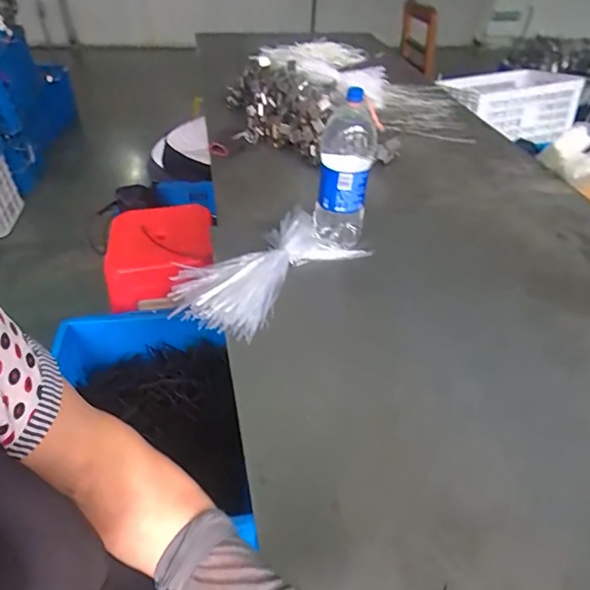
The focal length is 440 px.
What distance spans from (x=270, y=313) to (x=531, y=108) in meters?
1.492

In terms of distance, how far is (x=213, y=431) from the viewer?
0.985m

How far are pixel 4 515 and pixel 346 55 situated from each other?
238.6 centimetres

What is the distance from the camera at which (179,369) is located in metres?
1.080

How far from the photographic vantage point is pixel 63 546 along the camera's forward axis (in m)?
0.250

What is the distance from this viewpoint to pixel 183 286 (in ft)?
2.882

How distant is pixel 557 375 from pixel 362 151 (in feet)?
1.762

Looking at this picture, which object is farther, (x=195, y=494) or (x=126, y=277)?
(x=126, y=277)

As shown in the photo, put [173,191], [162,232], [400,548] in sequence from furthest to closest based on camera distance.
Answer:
[173,191], [162,232], [400,548]

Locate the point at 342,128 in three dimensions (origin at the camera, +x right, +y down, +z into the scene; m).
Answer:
(0.089, -0.310, 0.825)

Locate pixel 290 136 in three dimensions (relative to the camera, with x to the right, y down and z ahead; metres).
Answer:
(-0.013, -0.473, 1.316)

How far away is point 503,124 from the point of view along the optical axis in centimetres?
176.9

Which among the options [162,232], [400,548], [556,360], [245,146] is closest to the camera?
[400,548]

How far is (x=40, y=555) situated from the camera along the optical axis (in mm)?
235

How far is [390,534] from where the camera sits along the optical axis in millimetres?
557

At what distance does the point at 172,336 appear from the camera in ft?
3.731

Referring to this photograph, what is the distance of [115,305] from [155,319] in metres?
0.120

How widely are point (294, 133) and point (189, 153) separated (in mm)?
1111

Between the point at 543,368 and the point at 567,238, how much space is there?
40.6cm

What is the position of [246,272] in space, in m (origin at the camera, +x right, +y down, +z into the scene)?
(-0.095, -0.044, 0.857)

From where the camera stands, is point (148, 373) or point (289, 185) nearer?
point (148, 373)

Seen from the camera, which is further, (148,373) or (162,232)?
(162,232)

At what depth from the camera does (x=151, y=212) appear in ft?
4.185
